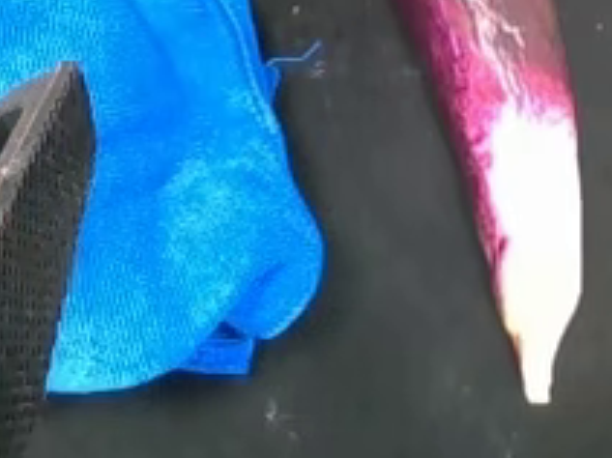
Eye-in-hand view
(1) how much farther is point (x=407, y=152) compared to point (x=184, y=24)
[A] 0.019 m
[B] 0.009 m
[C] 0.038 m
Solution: C
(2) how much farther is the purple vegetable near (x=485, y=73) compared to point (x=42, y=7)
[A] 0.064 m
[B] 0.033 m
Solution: B
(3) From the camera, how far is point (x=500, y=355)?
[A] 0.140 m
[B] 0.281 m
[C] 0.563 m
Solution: B
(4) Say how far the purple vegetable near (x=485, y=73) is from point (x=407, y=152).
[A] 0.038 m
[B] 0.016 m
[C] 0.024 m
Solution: A
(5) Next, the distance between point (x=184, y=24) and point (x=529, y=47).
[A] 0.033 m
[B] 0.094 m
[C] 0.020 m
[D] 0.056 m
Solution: B
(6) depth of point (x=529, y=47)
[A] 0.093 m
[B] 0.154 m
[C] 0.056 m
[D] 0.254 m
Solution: D
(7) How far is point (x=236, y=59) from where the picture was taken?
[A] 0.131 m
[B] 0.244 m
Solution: B
